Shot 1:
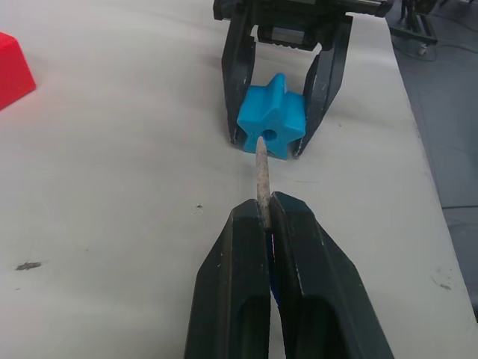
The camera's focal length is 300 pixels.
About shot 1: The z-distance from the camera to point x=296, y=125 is fifteen centimetres.
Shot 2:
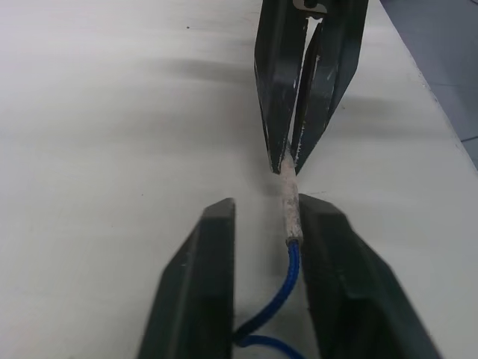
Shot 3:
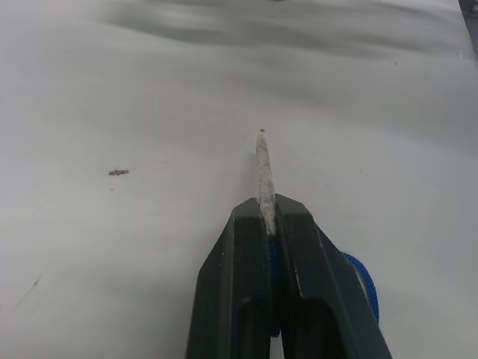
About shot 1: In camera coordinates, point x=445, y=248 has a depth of fourteen centimetres.
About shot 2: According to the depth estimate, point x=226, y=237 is seven centimetres from the camera.
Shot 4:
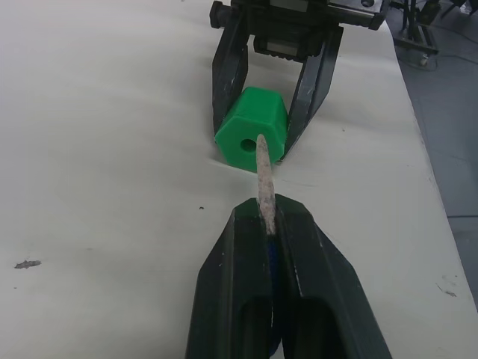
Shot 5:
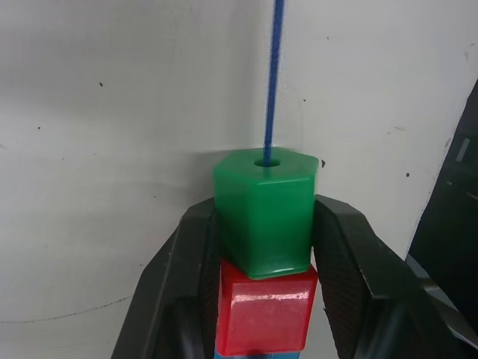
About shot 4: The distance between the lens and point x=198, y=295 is six centimetres.
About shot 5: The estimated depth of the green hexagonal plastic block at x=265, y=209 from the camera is eight centimetres.
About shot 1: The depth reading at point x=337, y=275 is six centimetres.
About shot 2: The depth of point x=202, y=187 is thirteen centimetres.
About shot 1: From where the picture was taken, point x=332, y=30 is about sixteen centimetres away.
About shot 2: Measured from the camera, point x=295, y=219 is nine centimetres away.
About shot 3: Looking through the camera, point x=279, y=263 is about seven centimetres away.
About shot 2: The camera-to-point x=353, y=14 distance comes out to ten centimetres.
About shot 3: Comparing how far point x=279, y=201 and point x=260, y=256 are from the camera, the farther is point x=279, y=201.
